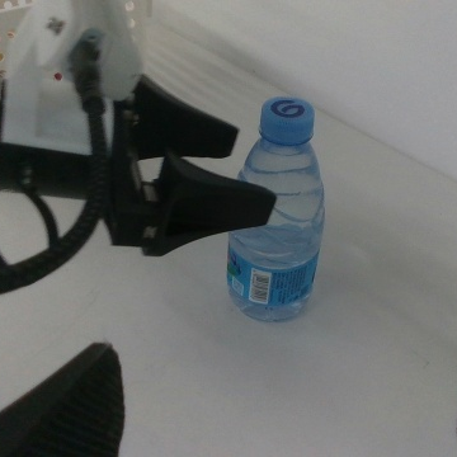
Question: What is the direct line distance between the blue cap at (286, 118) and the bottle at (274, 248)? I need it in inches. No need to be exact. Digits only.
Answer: 3

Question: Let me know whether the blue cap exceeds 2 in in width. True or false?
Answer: false

